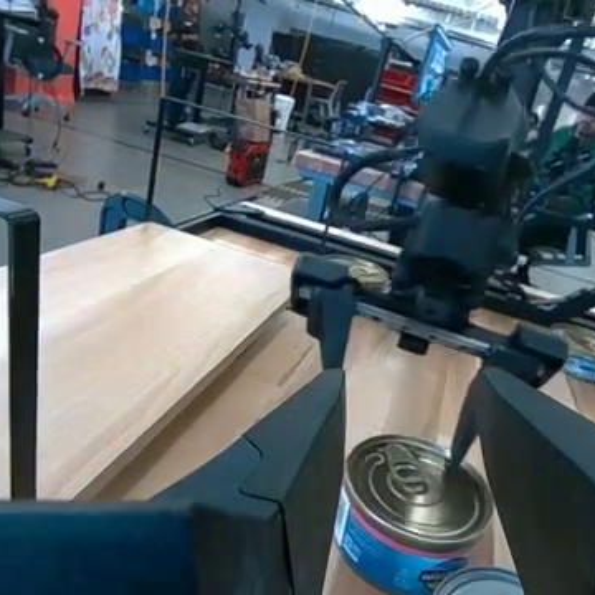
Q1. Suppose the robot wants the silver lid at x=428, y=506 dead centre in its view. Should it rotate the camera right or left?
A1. right

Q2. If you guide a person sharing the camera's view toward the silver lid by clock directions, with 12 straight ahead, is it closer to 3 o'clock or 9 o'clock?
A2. 3 o'clock

